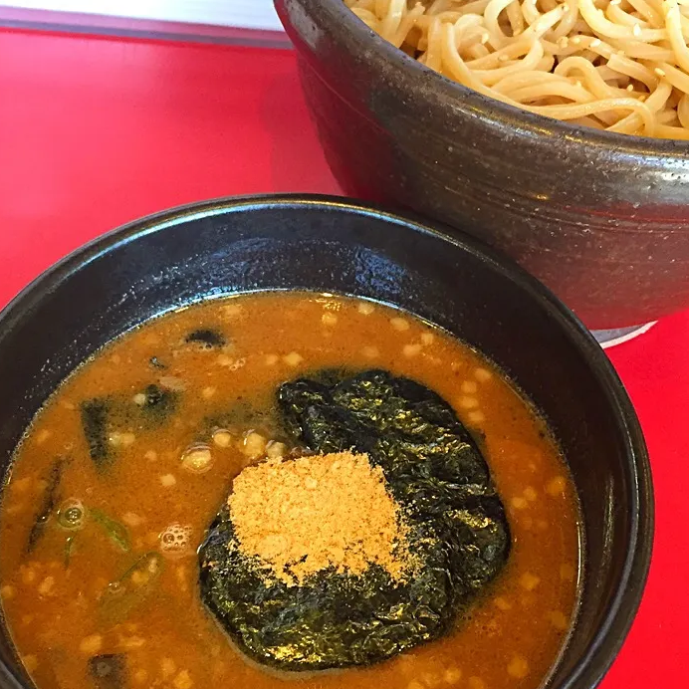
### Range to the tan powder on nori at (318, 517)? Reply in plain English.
The tan powder on nori at (318, 517) sits about 12 inches away.

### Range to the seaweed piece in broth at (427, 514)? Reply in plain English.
The seaweed piece in broth at (427, 514) sits about 12 inches away.

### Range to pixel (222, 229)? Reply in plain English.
Pixel (222, 229) sits about 13 inches away.

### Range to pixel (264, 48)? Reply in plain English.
Pixel (264, 48) sits about 18 inches away.

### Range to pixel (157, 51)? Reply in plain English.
Pixel (157, 51) sits about 18 inches away.

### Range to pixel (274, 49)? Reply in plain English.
Pixel (274, 49) sits about 18 inches away.

